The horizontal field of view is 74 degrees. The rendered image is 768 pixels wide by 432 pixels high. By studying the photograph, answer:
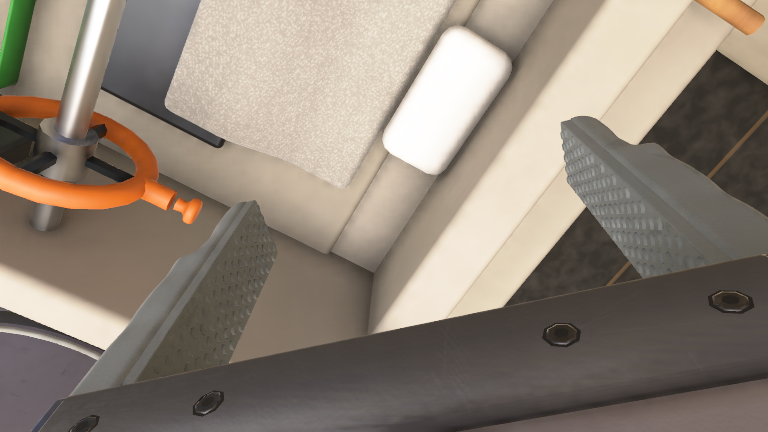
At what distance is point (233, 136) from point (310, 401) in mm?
428

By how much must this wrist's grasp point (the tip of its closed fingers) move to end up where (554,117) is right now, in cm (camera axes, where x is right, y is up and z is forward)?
(11.3, 6.2, 17.8)

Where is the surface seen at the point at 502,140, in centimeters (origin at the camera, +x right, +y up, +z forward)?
(9.0, 5.8, 38.7)

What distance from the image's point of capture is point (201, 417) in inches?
2.80

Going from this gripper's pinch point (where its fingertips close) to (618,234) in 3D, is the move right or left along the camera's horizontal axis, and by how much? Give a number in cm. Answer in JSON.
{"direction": "right", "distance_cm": 5.3}

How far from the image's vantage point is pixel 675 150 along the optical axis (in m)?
1.384

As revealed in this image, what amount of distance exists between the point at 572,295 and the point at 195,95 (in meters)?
0.438

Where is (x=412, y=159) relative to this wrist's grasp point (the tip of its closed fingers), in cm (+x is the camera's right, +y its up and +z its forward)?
(1.7, 4.4, 28.9)

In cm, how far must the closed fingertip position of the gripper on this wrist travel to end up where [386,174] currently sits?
33.3

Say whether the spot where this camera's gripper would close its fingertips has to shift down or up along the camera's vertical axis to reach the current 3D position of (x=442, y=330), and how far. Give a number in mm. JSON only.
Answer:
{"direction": "down", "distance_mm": 25}

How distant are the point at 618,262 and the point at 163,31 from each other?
4.787 ft

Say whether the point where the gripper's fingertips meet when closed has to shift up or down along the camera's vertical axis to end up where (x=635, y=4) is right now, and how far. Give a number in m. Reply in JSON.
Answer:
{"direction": "up", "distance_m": 0.128}

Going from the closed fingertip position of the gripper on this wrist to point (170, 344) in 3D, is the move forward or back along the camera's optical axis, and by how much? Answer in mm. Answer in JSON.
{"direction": "back", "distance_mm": 67}

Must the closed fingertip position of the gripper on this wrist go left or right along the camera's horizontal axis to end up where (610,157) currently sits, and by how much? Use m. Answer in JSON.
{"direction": "right", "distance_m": 0.051}

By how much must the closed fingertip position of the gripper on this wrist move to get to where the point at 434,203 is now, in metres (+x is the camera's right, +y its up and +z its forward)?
(0.038, 0.003, 0.292)

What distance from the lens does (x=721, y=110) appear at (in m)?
1.332

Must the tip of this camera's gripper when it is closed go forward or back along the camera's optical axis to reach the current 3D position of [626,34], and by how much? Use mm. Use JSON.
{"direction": "forward", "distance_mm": 152}

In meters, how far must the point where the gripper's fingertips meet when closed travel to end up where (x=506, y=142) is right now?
0.215

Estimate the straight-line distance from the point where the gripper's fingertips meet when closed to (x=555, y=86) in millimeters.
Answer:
218

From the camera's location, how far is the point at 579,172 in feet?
0.524
